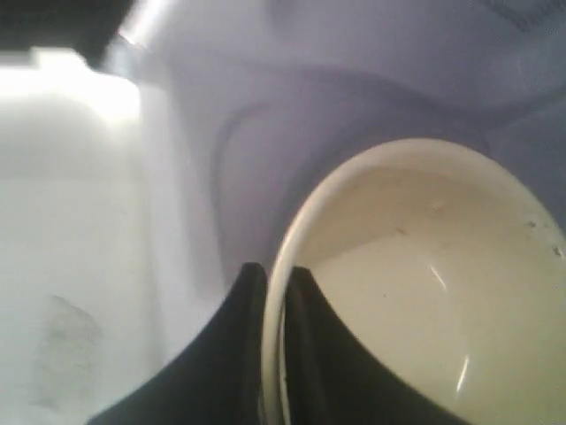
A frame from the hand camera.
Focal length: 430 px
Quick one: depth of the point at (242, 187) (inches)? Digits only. 8.9
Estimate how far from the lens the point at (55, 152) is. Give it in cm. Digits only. 17.9
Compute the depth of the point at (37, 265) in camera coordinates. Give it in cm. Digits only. 16.3
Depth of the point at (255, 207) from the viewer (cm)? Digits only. 22.6
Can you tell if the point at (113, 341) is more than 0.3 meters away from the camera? No.
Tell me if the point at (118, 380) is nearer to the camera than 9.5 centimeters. No.
